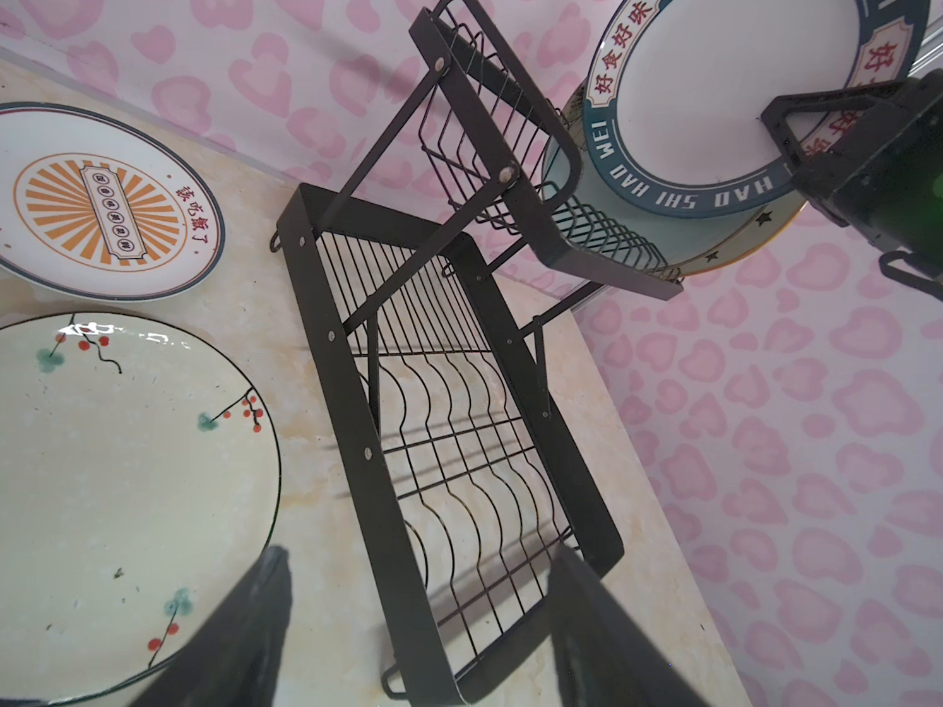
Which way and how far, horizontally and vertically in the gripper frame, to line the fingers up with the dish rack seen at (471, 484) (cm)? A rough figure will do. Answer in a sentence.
In the tool frame, pointing the fingers straight at the dish rack seen at (471, 484) calls for a shift of 6 centimeters right and 25 centimeters down.

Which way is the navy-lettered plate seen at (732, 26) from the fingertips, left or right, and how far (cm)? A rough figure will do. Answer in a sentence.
To be in line with the navy-lettered plate seen at (732, 26), the fingertips should slide 24 centimeters right.

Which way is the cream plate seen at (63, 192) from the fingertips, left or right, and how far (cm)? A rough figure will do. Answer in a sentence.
To be in line with the cream plate seen at (63, 192), the fingertips should slide 26 centimeters left.

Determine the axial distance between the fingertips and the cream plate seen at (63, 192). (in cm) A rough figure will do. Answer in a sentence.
The approach-axis offset between the TCP and the cream plate seen at (63, 192) is 27 centimeters.

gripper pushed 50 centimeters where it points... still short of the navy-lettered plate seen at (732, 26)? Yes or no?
No

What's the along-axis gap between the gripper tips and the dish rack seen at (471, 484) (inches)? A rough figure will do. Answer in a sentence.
Along the gripper's pointing direction, the dish rack seen at (471, 484) lies ahead of the fingertips by 11 inches.

